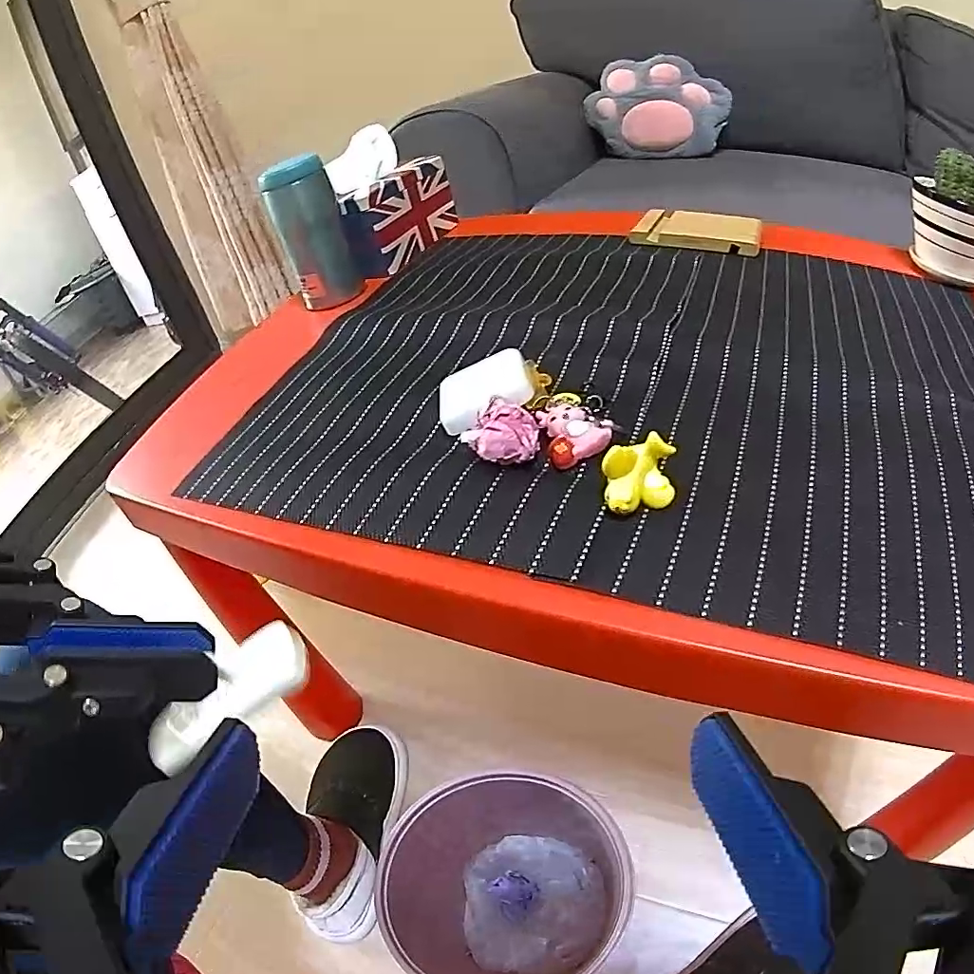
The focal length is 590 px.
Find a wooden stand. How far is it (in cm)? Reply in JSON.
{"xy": [697, 231], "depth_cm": 46.0}
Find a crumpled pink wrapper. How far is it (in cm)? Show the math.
Pixel: (507, 433)
Edges: (482, 414), (530, 460)
Apparent size = sqrt((530 - 482)^2 + (460 - 414)^2) = 66 px
True size ≈ 3.5 cm
Distance = focal length * true size / apparent size = 590 * 3.5 / 66 = 31.3 cm
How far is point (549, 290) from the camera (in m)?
0.452
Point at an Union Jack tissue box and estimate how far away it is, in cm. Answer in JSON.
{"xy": [408, 204], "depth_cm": 54.3}
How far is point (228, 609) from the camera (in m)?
0.564
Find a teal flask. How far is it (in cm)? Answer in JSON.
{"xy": [305, 233], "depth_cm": 47.8}
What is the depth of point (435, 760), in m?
0.717
